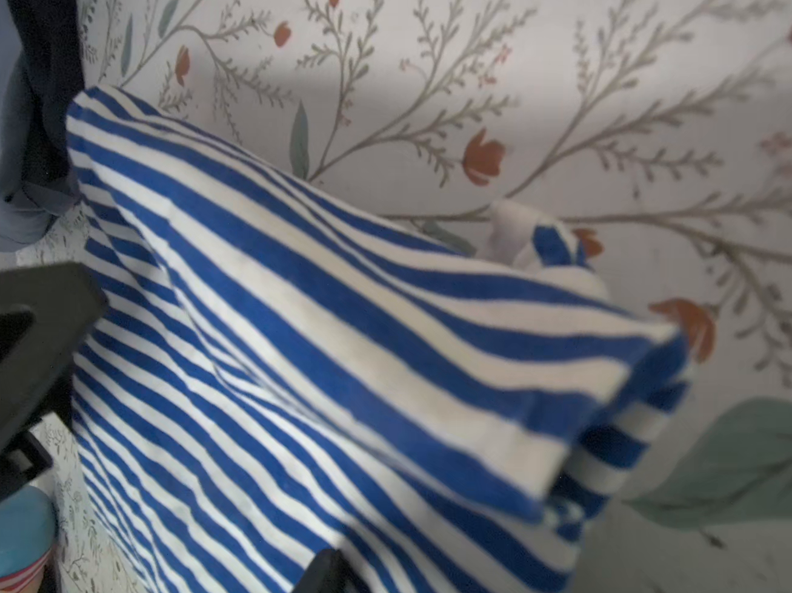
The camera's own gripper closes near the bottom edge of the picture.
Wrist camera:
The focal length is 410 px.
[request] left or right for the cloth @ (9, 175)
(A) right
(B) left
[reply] B
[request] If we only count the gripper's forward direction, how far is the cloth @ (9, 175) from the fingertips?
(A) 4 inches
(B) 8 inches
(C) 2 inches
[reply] B
